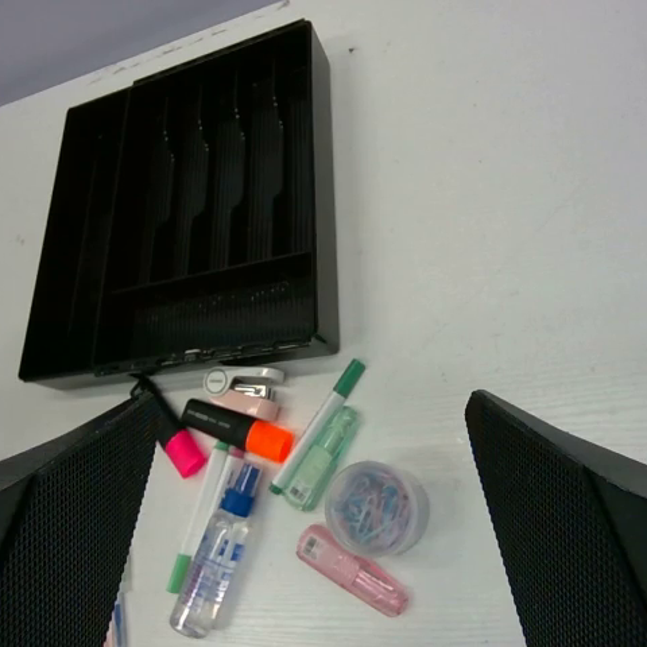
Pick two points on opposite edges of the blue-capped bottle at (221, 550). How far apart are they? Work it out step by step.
Actual span ≈ 3.4 cm
Opposite edges: (201, 542), (240, 558)
Span in pixels = √((240 − 201)² + (558 − 542)²) = 42 px
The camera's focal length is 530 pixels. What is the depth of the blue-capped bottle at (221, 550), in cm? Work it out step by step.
Distance = focal length × actual span / span in pixels = 530 × 3.4 / 42 = 42.9 cm
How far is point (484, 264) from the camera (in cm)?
41.0
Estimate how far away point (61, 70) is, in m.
0.73
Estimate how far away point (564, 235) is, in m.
0.40
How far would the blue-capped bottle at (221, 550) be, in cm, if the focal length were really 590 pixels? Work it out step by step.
Distance = focal length × actual span / span in pixels = 590 × 3.4 / 42 = 47.8 cm
